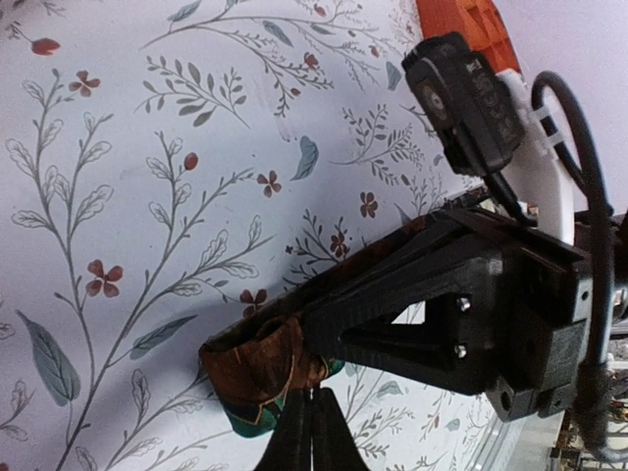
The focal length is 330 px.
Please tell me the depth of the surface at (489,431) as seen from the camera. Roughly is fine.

From where the picture was taken, the surface at (489,431) is about 28 cm away.

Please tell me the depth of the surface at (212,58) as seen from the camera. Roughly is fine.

From where the picture was taken, the surface at (212,58) is about 14 cm away.

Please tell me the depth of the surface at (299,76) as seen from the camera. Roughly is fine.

From where the picture was taken, the surface at (299,76) is about 18 cm away.

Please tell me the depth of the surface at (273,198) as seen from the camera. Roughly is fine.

From where the picture was taken, the surface at (273,198) is about 15 cm away.

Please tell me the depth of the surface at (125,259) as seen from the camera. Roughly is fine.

From where the picture was taken, the surface at (125,259) is about 11 cm away.

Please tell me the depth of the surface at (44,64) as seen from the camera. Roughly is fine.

From where the picture was taken, the surface at (44,64) is about 9 cm away.

